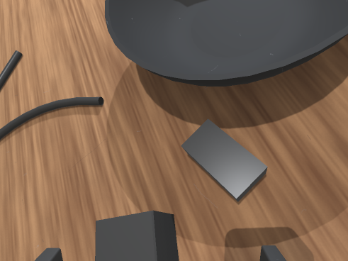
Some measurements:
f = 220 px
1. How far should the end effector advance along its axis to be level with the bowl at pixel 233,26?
3.6 inches.
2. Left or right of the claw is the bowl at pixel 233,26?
Right.
